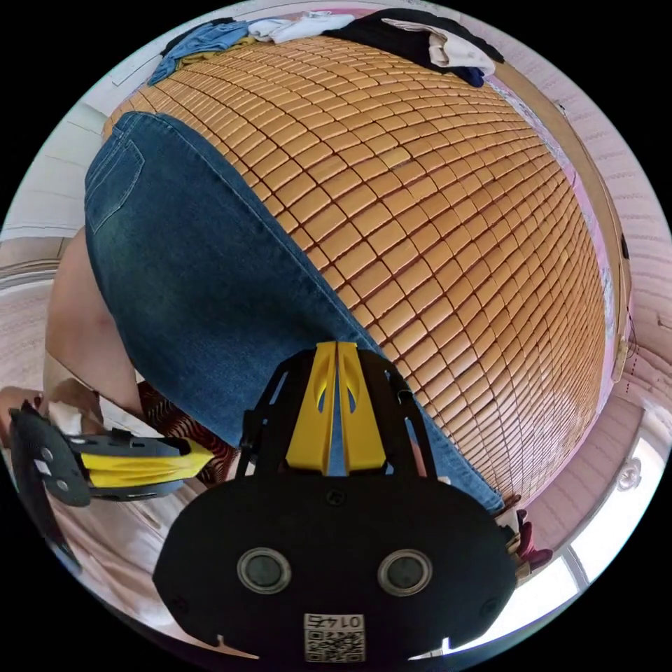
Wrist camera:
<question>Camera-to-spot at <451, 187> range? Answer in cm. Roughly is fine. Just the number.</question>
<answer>15</answer>
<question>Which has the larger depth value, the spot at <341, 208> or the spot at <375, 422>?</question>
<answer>spot at <341, 208></answer>
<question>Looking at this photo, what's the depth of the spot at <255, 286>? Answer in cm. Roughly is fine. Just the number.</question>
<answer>14</answer>
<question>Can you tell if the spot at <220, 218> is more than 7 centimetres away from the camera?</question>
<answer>Yep.</answer>
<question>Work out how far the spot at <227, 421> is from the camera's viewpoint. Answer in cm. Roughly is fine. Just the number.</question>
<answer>17</answer>
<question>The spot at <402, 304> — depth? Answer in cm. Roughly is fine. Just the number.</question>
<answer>17</answer>
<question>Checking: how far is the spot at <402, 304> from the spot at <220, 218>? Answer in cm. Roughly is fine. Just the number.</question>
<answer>17</answer>
